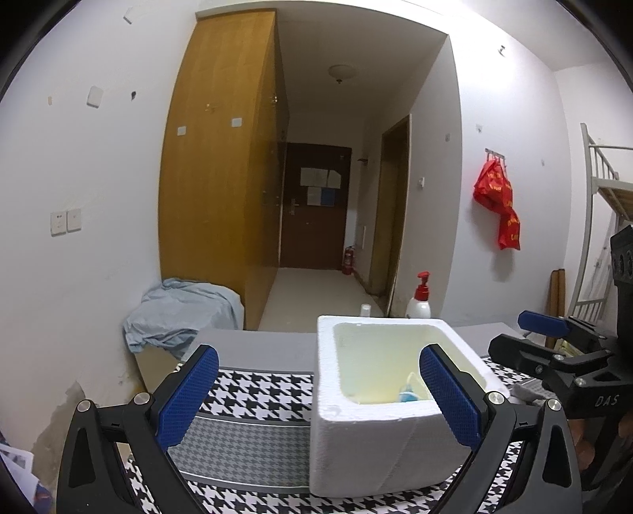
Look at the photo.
The distance between the lens and the foam box at [376, 455] is 15.8 cm.
The mask at [408, 395] sits 21.2 cm from the camera.
Straight-line distance, the foam box at [376, 455] to the surface at [262, 356]: 35.2 cm.
